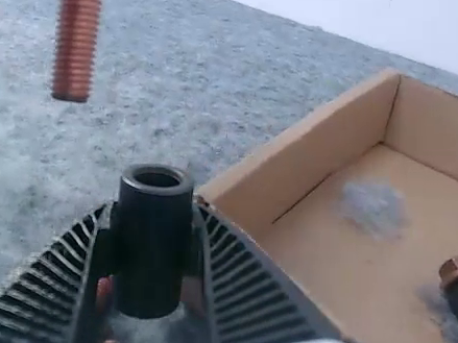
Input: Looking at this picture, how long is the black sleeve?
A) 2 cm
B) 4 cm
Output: B
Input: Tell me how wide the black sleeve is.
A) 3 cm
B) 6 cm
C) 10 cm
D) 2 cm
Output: D
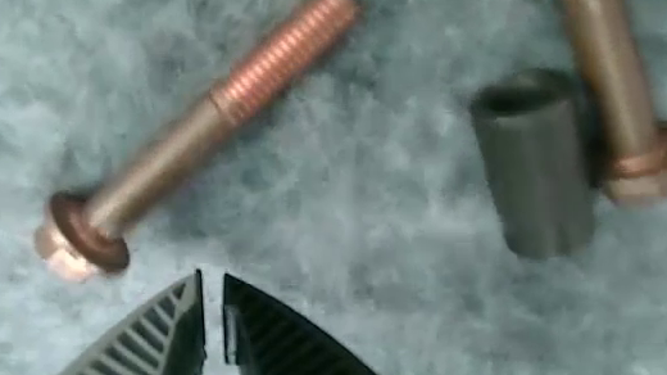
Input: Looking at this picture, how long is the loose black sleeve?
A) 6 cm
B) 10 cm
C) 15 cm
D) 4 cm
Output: D
